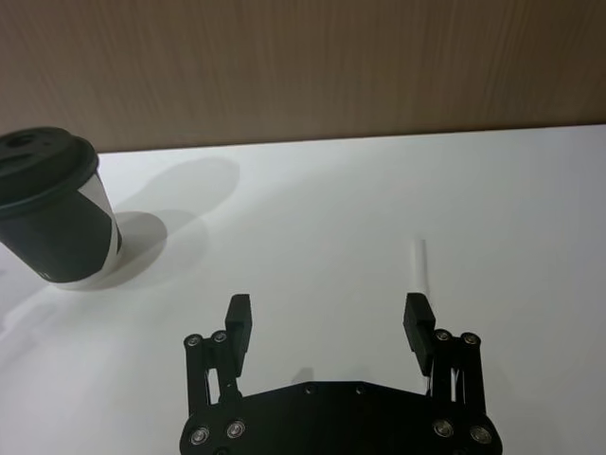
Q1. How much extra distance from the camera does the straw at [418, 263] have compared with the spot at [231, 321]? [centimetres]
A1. 16.2 cm.

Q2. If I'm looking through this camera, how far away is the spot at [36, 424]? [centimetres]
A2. 23.2 cm.

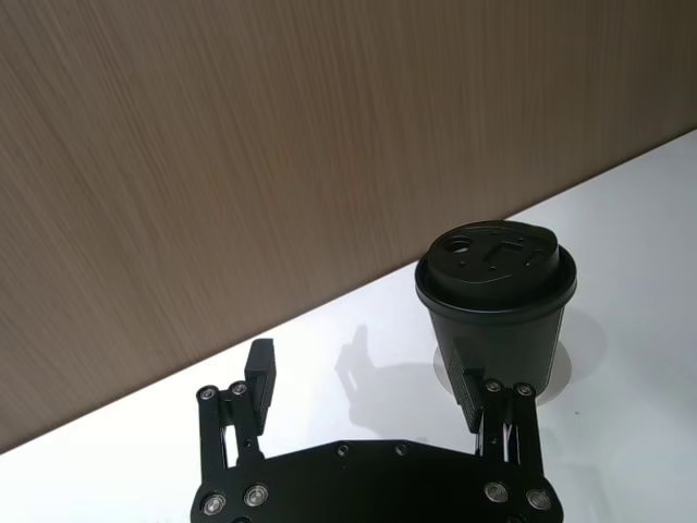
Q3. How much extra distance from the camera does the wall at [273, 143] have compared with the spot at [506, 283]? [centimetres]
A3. 12.8 cm.

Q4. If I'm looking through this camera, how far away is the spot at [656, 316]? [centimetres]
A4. 31.8 cm.

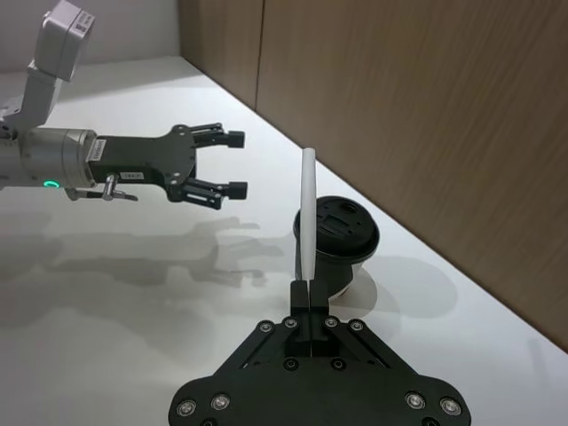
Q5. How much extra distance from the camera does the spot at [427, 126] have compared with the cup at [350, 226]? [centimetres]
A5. 7.6 cm.

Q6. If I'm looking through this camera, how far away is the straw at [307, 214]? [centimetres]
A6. 19.5 cm.

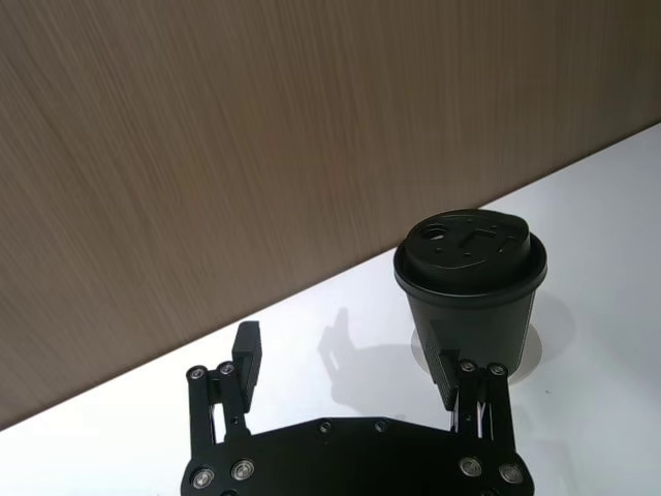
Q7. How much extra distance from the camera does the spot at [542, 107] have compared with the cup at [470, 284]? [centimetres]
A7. 26.3 cm.

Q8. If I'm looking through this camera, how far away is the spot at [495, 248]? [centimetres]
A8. 22.8 cm.

